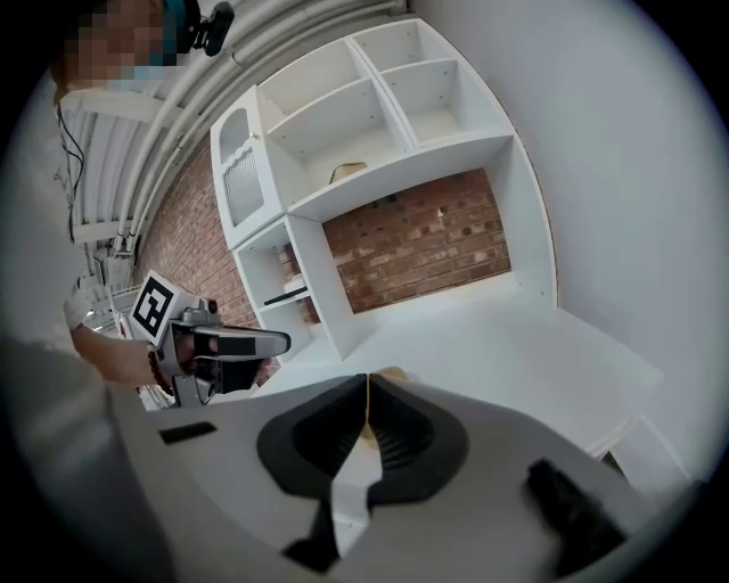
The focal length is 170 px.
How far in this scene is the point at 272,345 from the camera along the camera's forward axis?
6.81 inches

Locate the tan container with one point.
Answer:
(390, 372)

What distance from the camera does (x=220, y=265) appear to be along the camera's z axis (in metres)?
1.004

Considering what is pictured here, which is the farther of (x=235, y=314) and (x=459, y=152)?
(x=235, y=314)

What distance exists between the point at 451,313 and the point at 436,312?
0.068 metres

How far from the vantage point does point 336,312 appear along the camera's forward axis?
2.019ft

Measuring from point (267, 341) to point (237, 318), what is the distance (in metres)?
1.232

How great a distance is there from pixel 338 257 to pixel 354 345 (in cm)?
41.0

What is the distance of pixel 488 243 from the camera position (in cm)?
64.6

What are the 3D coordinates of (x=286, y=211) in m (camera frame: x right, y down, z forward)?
(-0.245, -0.241, 0.473)

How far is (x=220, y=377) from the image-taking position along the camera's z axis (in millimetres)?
173

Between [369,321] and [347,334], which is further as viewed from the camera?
[369,321]

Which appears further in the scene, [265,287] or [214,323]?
[265,287]

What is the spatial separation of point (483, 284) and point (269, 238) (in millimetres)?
841

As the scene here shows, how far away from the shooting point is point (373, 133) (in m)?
0.564

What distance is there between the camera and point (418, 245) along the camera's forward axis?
2.347ft

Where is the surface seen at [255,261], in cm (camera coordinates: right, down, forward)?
(-45.7, -11.7, 63.4)

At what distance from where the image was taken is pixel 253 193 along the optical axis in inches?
18.96
